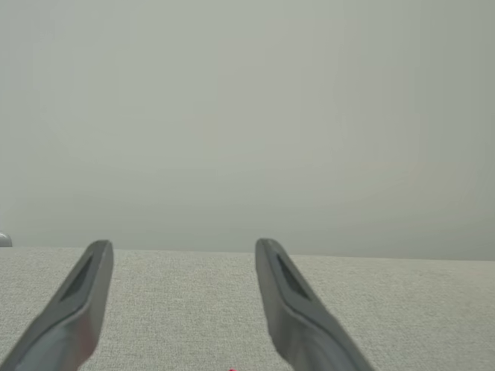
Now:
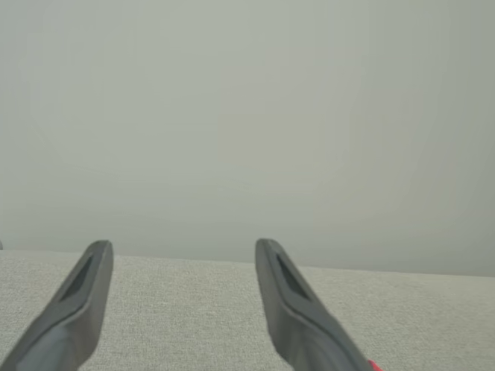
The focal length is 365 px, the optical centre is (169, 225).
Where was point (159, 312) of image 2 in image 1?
[173, 310]
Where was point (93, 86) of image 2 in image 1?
[97, 74]
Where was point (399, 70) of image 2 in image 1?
[420, 45]
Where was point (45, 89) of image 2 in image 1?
[48, 79]
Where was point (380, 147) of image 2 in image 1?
[400, 128]
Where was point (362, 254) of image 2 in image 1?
[381, 241]
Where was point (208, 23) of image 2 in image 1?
[215, 2]
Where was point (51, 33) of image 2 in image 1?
[52, 20]
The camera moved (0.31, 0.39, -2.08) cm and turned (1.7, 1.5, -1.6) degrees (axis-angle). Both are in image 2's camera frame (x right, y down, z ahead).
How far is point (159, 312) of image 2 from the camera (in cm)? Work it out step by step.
Same point in image 1: (173, 310)
Lens distortion: small
Without the rotation = (173, 310) rotated by (-1.7, -1.5, 1.6) degrees = (161, 321)
Shift in y = 321 - 312 = 9 px, too small to triangulate
Estimated depth ≈ 38.5 cm
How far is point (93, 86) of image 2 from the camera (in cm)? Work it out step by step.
Same point in image 1: (97, 74)
Lens distortion: small
Without the rotation = (97, 74) rotated by (-1.7, -1.5, 1.6) degrees = (92, 84)
Shift in y = 84 - 86 = -2 px, too small to triangulate
Estimated depth ≈ 64.4 cm
